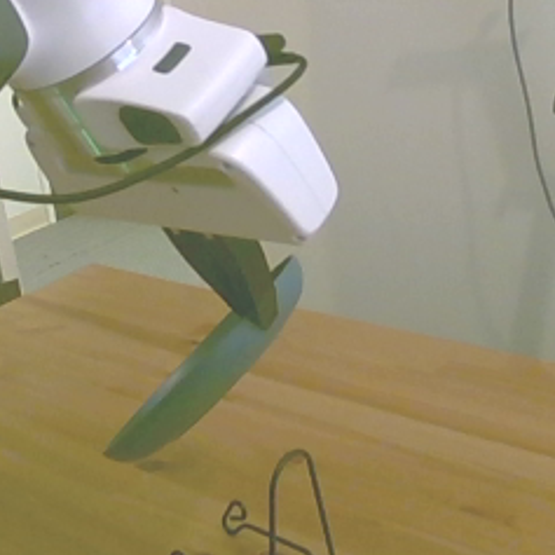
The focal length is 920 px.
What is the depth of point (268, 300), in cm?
56.7
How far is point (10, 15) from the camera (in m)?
0.395
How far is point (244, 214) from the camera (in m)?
0.468
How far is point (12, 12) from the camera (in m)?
0.396
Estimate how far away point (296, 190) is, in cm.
44.2
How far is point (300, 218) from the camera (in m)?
0.445
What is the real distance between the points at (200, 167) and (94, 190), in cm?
10.6
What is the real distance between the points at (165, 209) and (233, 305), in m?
0.092
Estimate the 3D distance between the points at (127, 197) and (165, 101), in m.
0.123
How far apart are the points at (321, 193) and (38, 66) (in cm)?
15.0
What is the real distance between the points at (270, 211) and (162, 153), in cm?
6.0
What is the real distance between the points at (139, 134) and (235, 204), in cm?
6.5
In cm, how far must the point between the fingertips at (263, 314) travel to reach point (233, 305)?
2.4
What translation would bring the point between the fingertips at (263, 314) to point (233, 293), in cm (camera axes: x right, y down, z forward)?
-1.9, -1.7, -2.3
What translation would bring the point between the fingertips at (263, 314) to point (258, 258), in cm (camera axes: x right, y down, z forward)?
-0.4, -3.9, -3.1
